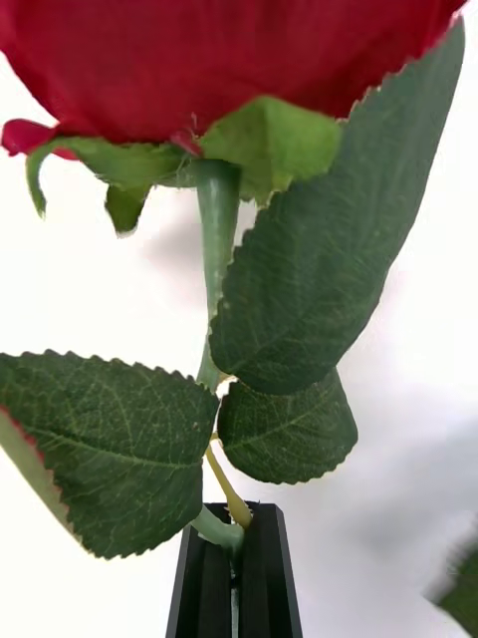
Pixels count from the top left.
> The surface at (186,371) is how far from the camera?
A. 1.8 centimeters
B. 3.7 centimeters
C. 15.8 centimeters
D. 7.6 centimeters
C.
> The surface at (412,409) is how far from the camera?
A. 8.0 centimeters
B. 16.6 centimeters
B.
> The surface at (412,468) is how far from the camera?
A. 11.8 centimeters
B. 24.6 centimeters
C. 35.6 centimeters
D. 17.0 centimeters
D.
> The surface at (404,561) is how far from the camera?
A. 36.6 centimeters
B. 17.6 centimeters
B.
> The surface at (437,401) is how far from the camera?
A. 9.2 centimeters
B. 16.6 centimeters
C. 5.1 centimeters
B.
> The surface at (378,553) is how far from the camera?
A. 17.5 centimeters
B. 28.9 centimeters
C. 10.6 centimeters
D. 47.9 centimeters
A.
